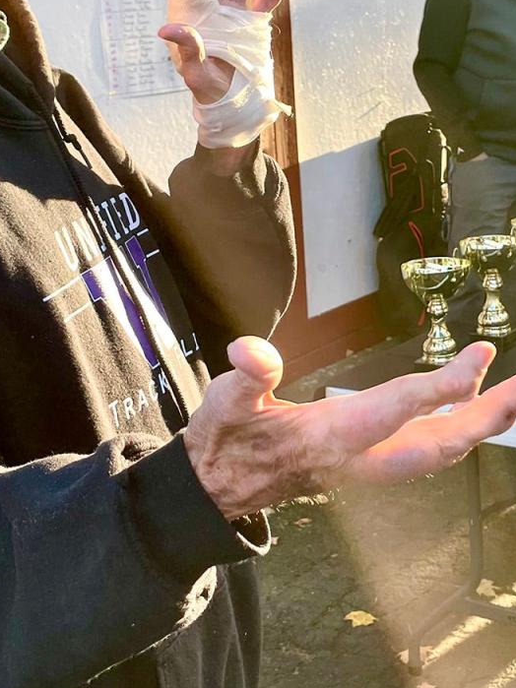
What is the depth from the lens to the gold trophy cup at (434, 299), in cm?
298.8
